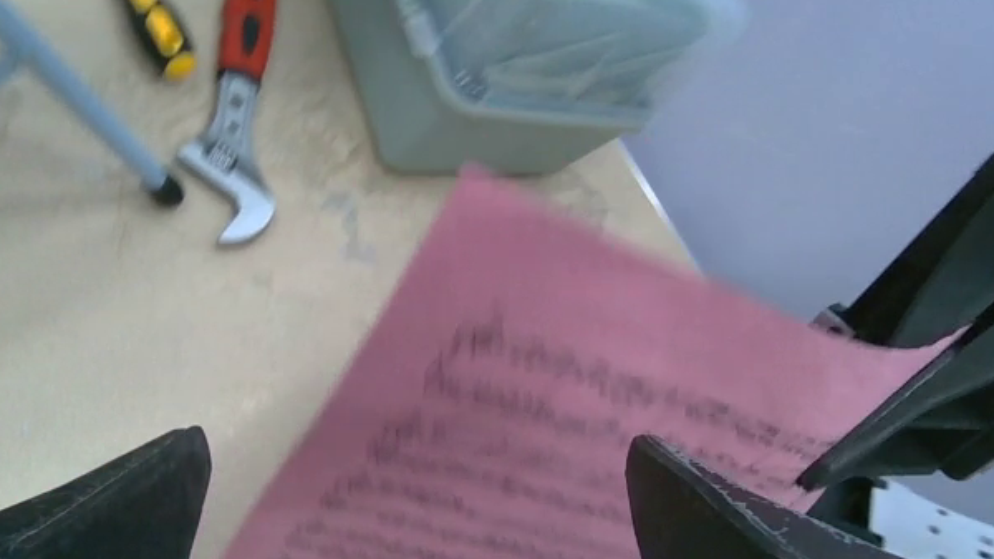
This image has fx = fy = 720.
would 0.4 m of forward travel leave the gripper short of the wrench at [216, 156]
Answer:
no
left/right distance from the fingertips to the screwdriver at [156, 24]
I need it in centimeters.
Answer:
left: 17.4 cm
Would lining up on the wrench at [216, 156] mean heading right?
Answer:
no
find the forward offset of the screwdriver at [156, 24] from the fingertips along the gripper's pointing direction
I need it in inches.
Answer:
approximately 13.7 in
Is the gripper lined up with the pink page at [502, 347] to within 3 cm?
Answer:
yes
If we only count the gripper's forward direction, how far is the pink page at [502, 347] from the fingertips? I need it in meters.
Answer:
approximately 0.027 m
